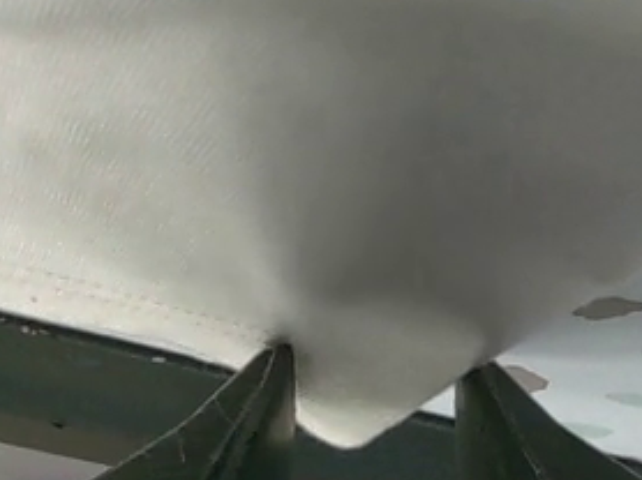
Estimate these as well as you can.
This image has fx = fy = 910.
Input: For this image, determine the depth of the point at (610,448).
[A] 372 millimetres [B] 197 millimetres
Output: B
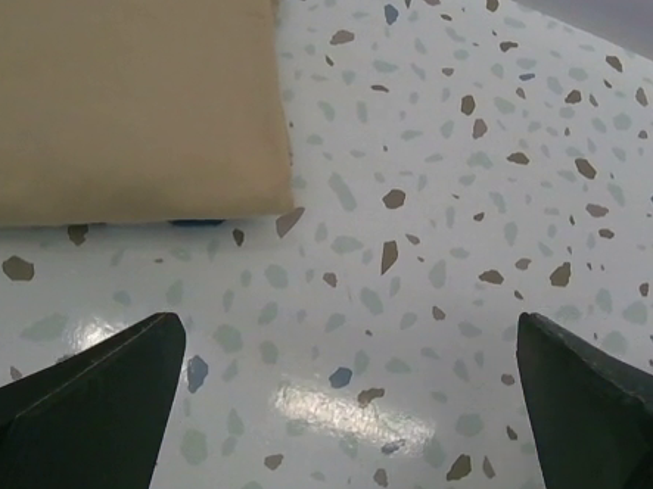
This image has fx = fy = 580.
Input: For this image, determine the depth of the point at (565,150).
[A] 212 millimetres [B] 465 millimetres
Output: B
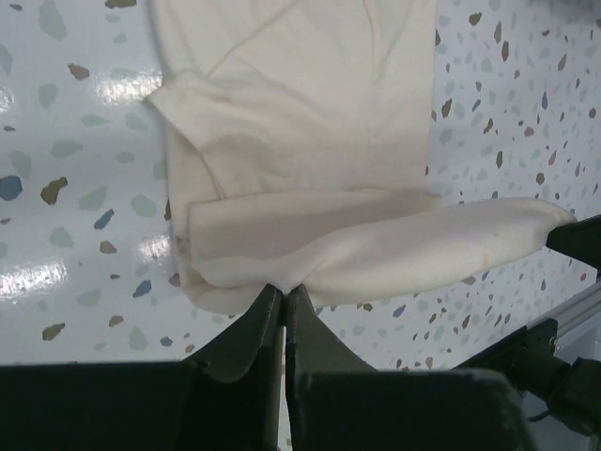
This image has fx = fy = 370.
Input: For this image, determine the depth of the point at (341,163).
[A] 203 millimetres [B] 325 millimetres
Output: B
